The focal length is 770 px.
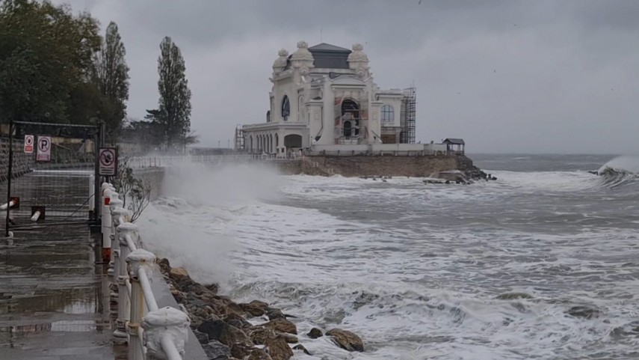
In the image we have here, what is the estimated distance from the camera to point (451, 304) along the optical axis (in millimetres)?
12406

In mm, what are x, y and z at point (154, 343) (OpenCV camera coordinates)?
(-768, 757, 3580)

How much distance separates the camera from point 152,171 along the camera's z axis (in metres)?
31.2

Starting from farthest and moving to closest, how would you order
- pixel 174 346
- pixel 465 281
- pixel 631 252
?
pixel 631 252
pixel 465 281
pixel 174 346

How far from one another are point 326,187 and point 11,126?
4017cm

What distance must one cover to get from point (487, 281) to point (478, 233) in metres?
8.91

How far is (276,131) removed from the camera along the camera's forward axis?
76875 mm

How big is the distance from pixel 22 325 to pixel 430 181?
56757mm

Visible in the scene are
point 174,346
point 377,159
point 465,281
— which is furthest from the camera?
point 377,159

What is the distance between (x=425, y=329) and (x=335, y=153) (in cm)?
5727

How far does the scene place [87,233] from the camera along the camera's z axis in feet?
40.5

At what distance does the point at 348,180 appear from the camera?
62719 millimetres

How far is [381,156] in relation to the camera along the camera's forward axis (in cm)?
6838

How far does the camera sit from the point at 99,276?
29.0ft

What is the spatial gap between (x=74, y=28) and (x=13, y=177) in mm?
27489

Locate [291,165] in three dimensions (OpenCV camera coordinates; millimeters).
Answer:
(-2406, -1203, 65250)

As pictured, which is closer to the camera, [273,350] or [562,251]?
[273,350]

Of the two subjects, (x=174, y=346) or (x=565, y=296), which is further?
(x=565, y=296)

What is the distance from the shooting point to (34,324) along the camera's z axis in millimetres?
6789

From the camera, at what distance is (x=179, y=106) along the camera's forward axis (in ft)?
225

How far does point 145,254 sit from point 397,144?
69168mm

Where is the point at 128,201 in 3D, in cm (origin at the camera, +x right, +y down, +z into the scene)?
(-457, 52, 1845)

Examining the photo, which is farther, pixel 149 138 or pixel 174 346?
pixel 149 138
